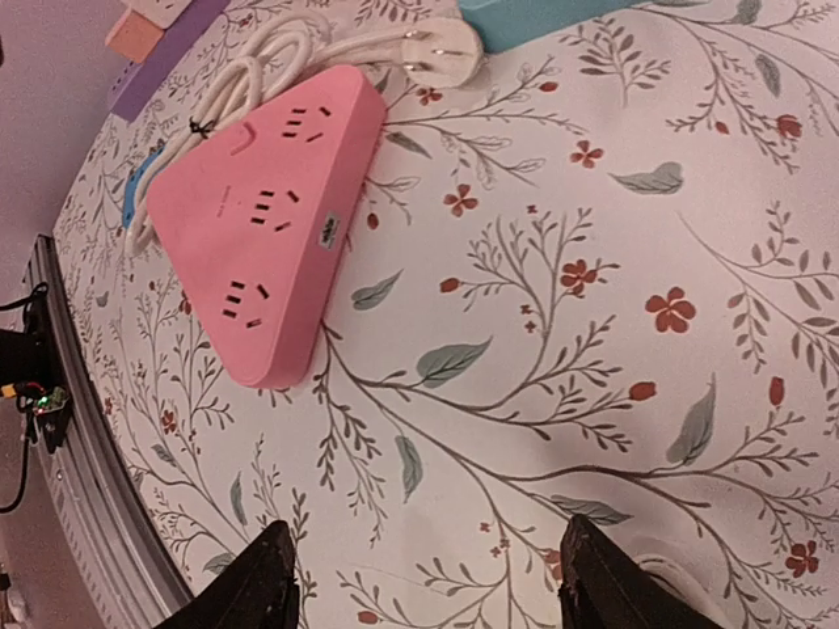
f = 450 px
Which image half, right or left, should the arm drop a lid in so it is on the other side from the power strip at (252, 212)?
right
Suppose scene points in front of the lens get negative z values. Which object's z is the minimum of the two, the white plug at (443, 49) or the block at (133, 36)?
the block
If the power strip were pushed sideways toward the image's nearest edge, would it go right or left?
left
To put a marker next to the block at (133, 36) on the side farthest from the white plug, should it go on the right or left of the block at (133, 36) in the photo?
left
In a horizontally flipped copy of this photo, which side of the white plug would the block at (133, 36) be on: left or right?
right
Would `dist(the block at (133, 36)) > dist(the power strip)` evaluate to true, with dist measured from the camera?
yes
